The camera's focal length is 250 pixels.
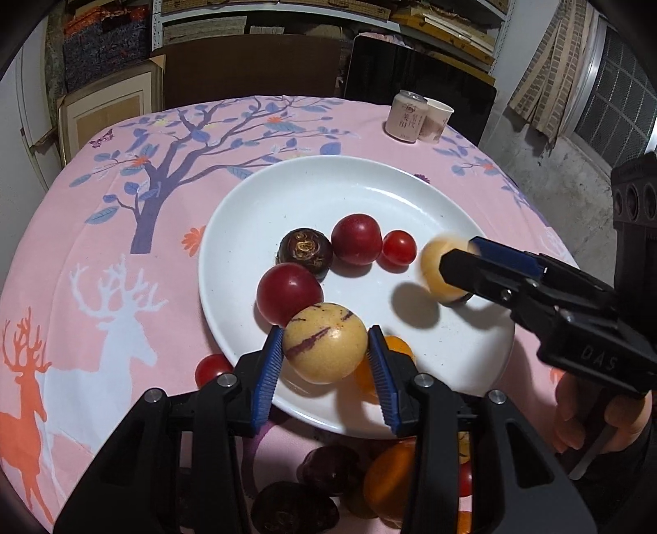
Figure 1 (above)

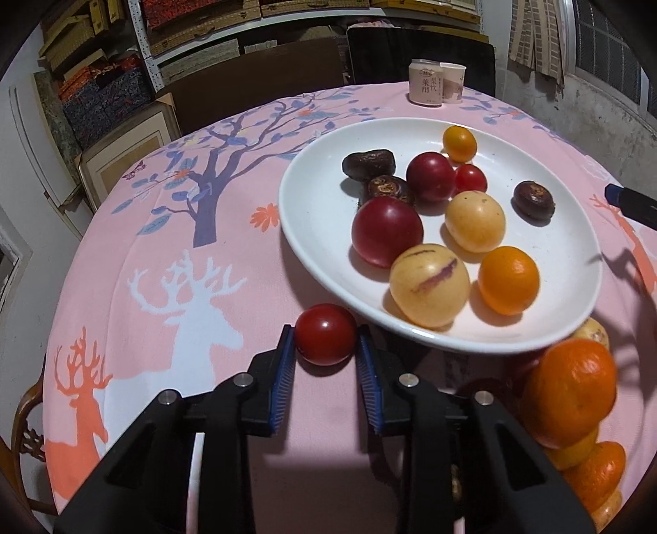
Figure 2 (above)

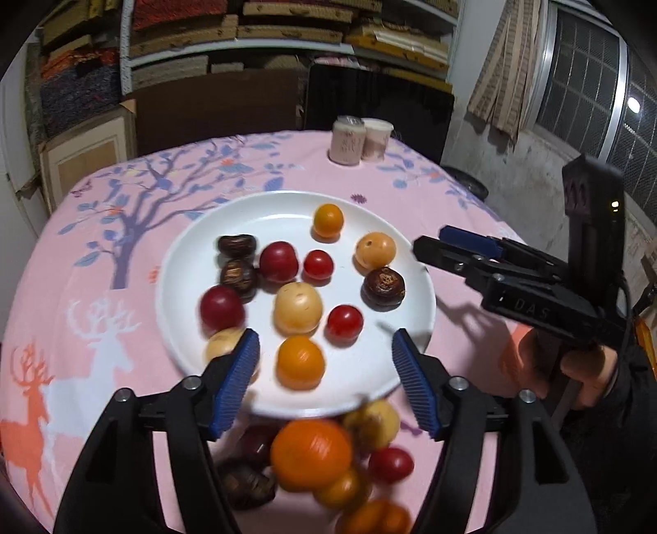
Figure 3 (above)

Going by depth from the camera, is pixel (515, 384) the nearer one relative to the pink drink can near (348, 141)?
Yes
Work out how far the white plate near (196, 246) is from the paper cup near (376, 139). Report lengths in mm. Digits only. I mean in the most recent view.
405
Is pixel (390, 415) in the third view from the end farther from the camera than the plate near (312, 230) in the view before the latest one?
No
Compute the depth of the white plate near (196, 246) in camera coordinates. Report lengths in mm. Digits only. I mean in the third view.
238
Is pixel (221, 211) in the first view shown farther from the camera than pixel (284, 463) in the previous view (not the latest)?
Yes
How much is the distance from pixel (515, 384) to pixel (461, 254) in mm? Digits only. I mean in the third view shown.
172
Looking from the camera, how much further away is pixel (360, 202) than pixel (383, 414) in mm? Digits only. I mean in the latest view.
236
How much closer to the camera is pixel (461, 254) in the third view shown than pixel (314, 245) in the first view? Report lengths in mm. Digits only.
31
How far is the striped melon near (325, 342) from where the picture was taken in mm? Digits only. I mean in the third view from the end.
103
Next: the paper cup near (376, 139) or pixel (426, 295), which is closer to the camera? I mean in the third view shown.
pixel (426, 295)
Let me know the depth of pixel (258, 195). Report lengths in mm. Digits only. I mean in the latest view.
292
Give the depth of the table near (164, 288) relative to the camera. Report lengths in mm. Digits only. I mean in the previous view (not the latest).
168
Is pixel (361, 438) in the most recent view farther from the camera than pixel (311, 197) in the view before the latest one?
No
